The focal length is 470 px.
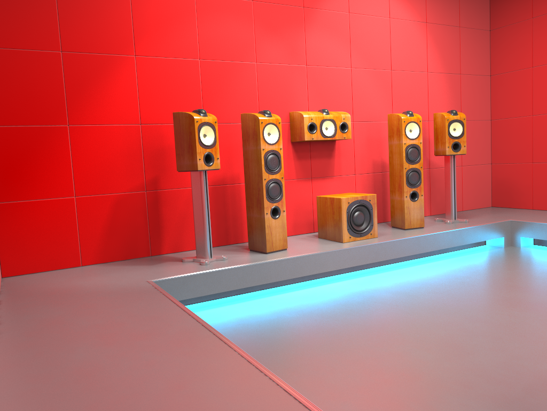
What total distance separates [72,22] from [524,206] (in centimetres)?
473

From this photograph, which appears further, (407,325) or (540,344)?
(407,325)

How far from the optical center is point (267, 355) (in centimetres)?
229

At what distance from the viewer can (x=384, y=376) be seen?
2.01 m

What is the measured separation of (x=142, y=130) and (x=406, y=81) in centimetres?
272

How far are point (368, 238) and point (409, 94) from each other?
5.89ft

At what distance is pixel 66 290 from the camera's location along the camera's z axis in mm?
2731

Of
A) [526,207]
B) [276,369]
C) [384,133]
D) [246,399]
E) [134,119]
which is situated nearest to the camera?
[246,399]

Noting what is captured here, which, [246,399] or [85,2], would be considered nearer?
[246,399]

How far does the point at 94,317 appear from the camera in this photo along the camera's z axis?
2212mm

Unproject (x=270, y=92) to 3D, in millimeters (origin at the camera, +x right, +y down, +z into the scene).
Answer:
(-30, -961, 4047)

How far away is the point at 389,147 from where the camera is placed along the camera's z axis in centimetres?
434

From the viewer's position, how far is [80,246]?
3385 mm

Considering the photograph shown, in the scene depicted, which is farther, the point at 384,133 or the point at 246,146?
the point at 384,133

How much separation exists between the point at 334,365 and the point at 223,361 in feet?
2.28

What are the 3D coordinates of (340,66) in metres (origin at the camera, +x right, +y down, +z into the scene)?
(0.62, -1.29, 4.38)

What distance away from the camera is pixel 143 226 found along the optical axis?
3594 mm

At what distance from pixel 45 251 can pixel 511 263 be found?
3.56 m

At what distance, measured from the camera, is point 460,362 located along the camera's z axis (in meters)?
2.10

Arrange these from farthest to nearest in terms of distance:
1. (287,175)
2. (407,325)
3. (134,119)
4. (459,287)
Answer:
(287,175) → (134,119) → (459,287) → (407,325)

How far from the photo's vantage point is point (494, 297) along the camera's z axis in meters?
2.98

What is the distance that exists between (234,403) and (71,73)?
109 inches

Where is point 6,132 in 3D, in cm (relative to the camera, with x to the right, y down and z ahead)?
(-176, -48, 312)
